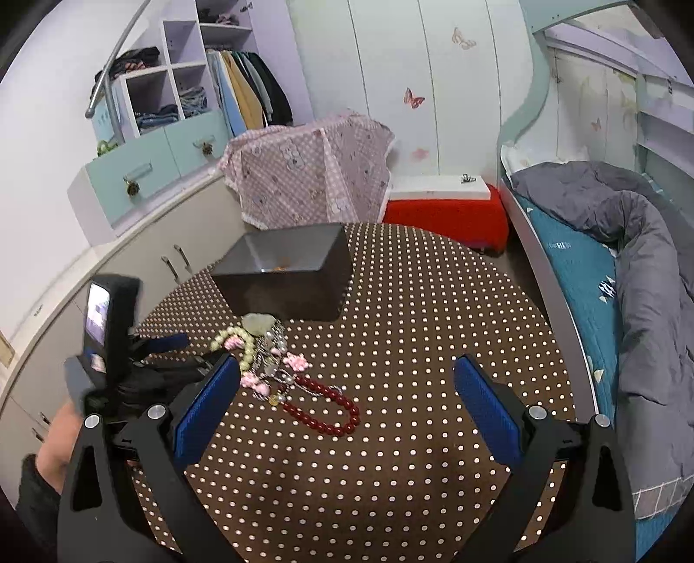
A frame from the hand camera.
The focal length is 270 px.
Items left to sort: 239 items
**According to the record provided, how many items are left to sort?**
There are 239 items left to sort.

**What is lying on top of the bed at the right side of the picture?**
A grey quilt

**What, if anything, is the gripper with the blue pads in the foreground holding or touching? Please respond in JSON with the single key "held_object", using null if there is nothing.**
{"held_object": null}

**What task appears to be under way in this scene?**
The task appears to be placing beaded jewellery from the table into an open box.

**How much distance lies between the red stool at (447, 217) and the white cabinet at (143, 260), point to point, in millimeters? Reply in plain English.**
About 1356 mm, straight-line.

